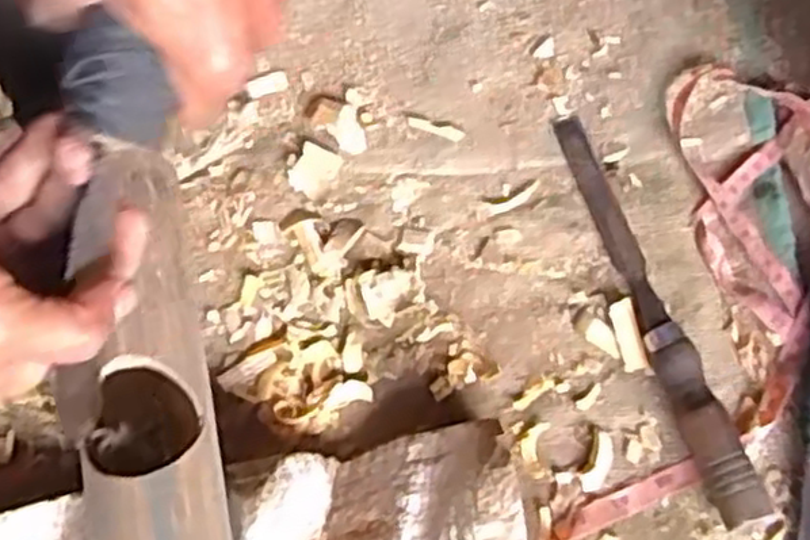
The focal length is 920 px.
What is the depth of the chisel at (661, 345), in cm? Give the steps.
Endpoints: (552, 123), (752, 522)
Physical size ≈ 23.3 cm
Size in pixels = √((752 - 552)² + (522 - 123)²) = 446 px
Depth = focal length · physical size / size in pixels = 920 · 23.3 / 446 = 48.1 cm
